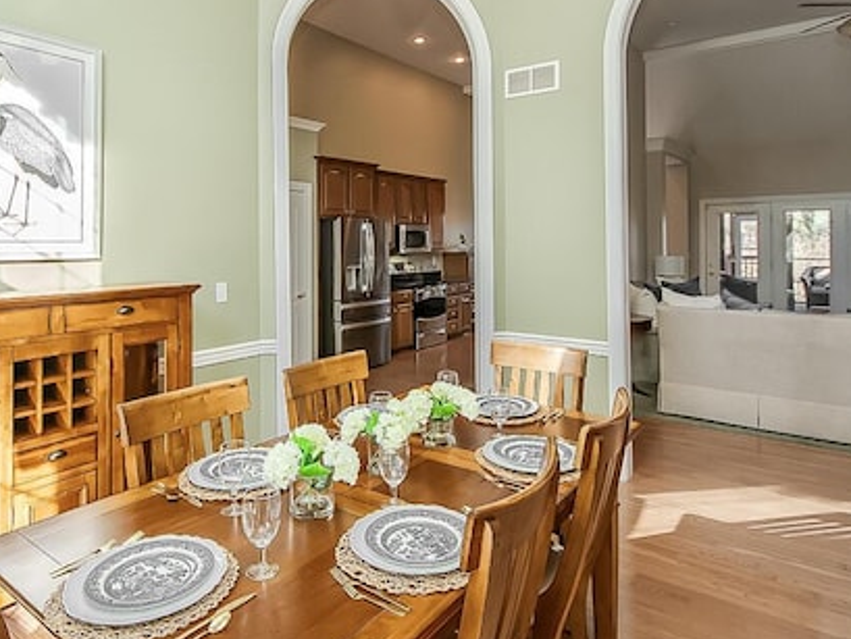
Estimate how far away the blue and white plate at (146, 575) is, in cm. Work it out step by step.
Edges: (62, 608), (229, 552)
Real size ≈ 36.1 cm
Size in pixels = √((229 - 62)² + (608 - 552)²) = 176 px
Focal length ≈ 620 px
Distance = focal length · real size / size in pixels = 620 · 36.1 / 176 = 127.2 cm
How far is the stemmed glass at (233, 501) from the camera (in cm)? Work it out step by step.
Edges: (233, 437), (234, 517)
Real size ≈ 24.1 cm
Size in pixels = √((234 - 233)² + (517 - 437)²) = 80 px
Distance = focal length · real size / size in pixels = 620 · 24.1 / 80 = 186.8 cm
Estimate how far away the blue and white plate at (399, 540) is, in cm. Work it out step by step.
Edges: (345, 535), (464, 540)
Real size ≈ 27.5 cm
Size in pixels = √((464 - 345)² + (540 - 535)²) = 119 px
Distance = focal length · real size / size in pixels = 620 · 27.5 / 119 = 143.3 cm
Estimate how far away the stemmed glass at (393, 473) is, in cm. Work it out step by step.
Edges: (394, 446), (394, 504)
Real size ≈ 15.8 cm
Size in pixels = 504 - 446 = 58 px
Distance = focal length · real size / size in pixels = 620 · 15.8 / 58 = 168.9 cm
